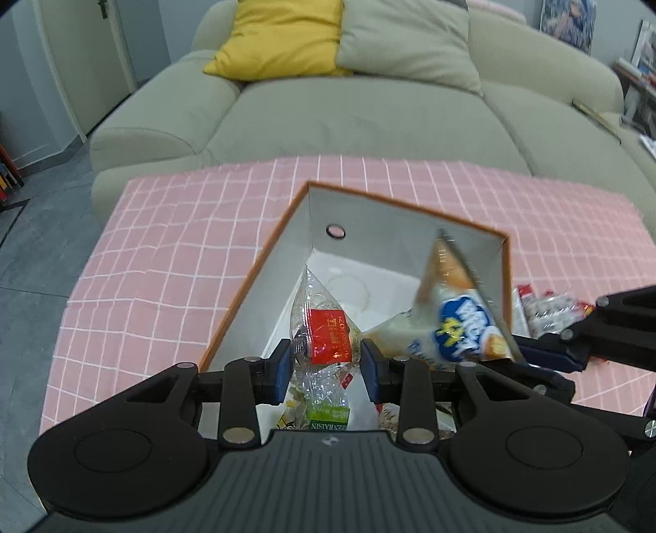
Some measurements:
Prompt: distance camera pixel (455,74)
[A] 15.0 in
[B] 26.9 in
Response: [B] 26.9 in

Prompt: What depth would a depth sensor at the camera report for pixel (165,87)?
[A] 44.7 in
[B] 24.1 in
Response: [B] 24.1 in

Prompt: What's the camera's distance to pixel (539,341)?
[A] 12.6 in
[B] 5.1 in
[C] 3.2 in
[D] 8.0 in
Response: [B] 5.1 in

